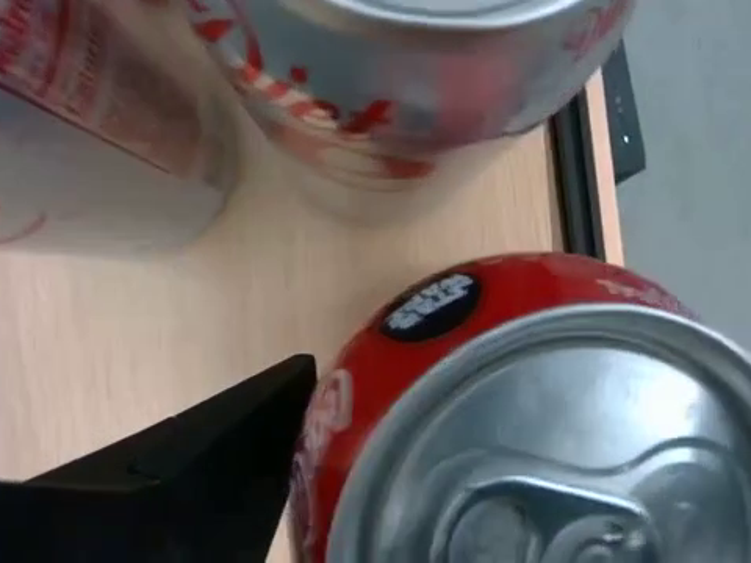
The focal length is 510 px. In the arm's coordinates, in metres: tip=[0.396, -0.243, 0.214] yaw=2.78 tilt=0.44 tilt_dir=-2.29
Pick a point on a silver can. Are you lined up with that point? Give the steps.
Silver can: at (406, 63)
Going straight down, the gripper lands at: (499, 371)
Gap right in the picture ~ -0.024 m
Gap up in the picture ~ 0.041 m
Picture right, in the arm's axes = (cos(yaw), sin(yaw)) = (cos(2.78), sin(2.78)) = (-0.935, 0.354)
Picture up, in the arm's axes = (-sin(yaw), cos(yaw)) = (-0.354, -0.935)
Move = gap right * picture right + gap up * picture up = -0.024 * (-0.935, 0.354) + 0.041 * (-0.354, -0.935) = (0.008, -0.047) m
Target = tip + move = (0.396, -0.243) + (0.008, -0.047) = (0.404, -0.290) m
Length of the move = sqrt(0.008**2 + (-0.047)**2) = 0.048 m
Lined up (within 0.02 m)? 0.048 >= 0.02, so no
